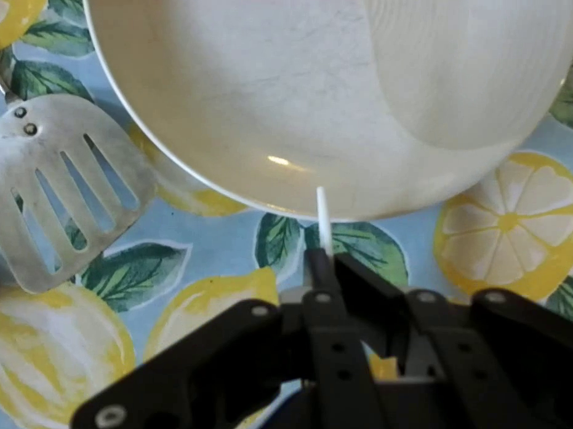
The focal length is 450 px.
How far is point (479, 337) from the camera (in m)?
0.102
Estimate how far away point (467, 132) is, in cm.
20.8
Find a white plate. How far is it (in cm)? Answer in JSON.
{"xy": [370, 99], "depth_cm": 21.8}
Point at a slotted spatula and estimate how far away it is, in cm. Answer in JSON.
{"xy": [52, 126], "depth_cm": 21.1}
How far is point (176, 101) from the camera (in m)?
0.207
